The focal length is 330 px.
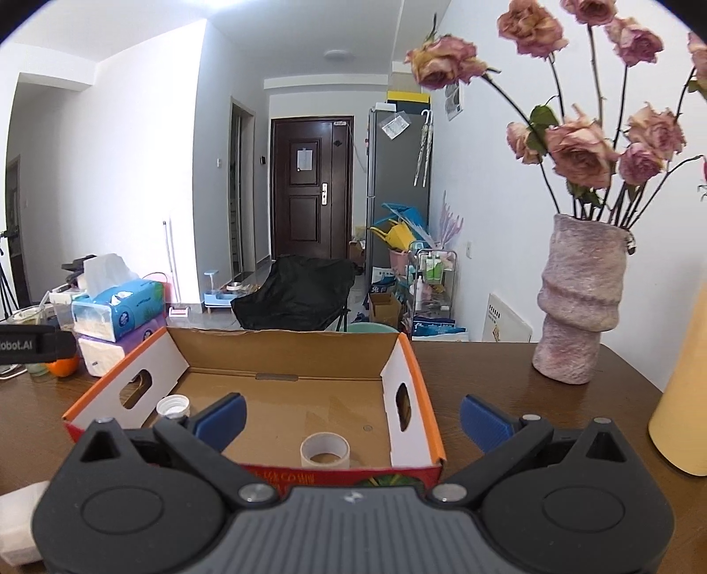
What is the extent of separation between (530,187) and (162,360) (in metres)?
1.21

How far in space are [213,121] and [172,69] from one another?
2.295 ft

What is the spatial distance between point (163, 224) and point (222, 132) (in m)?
1.18

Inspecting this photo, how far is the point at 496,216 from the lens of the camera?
4.388ft

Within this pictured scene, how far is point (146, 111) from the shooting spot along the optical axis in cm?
201.9

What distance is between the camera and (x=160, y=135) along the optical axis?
6.940ft

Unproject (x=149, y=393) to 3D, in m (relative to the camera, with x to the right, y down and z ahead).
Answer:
(-0.248, 0.090, 0.333)

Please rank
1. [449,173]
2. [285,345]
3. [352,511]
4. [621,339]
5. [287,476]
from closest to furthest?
1. [352,511]
2. [287,476]
3. [285,345]
4. [621,339]
5. [449,173]

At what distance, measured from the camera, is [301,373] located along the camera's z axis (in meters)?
0.43

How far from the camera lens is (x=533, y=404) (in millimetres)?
378

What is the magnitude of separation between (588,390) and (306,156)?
15.210ft

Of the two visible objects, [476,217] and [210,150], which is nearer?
[476,217]

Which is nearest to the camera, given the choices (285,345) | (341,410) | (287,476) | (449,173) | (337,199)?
(287,476)

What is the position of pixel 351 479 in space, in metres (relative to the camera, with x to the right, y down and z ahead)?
(-0.003, 0.108, 0.203)

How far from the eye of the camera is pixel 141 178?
7.364ft

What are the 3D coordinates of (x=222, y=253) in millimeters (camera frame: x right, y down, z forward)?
(-1359, -673, 3139)

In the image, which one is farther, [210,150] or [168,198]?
[210,150]

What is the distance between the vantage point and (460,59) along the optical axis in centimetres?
22.0

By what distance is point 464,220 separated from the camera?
1.82 m

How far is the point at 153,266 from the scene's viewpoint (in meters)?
2.53

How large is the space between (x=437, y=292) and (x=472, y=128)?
1018 millimetres

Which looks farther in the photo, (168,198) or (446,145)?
(168,198)

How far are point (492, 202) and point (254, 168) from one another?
129.90 inches
